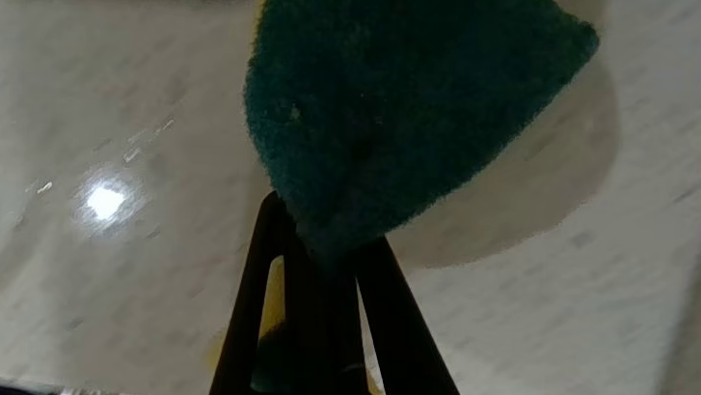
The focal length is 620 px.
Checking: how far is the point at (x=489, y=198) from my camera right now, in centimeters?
around 15.1 centimeters

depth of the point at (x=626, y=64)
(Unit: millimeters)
around 148 millimeters

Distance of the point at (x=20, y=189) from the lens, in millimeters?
around 148 millimeters

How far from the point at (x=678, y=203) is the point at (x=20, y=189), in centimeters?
around 15.8 centimeters

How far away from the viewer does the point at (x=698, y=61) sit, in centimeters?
around 14.8 centimeters

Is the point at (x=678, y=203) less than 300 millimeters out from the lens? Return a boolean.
true

